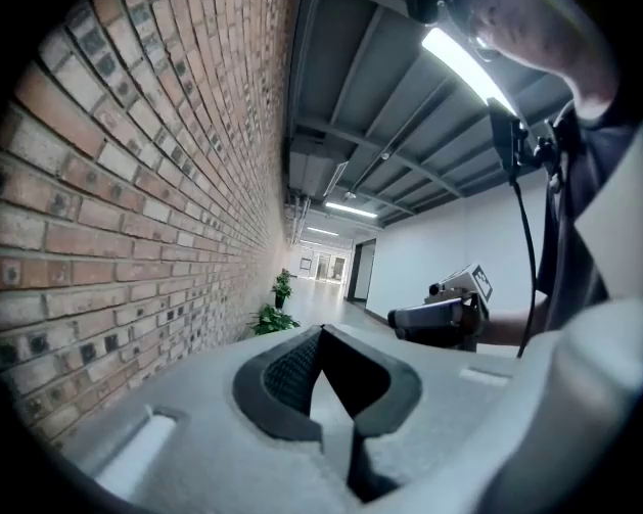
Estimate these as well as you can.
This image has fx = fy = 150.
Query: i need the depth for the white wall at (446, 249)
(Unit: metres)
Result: 2.35 m
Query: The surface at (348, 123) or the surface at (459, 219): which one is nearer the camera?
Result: The surface at (348, 123)
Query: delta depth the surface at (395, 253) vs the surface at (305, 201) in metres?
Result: 0.68 m
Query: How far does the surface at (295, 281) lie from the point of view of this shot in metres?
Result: 3.72 m
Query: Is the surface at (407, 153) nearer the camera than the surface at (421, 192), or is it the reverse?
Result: The surface at (407, 153)
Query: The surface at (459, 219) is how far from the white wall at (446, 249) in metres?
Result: 0.60 m
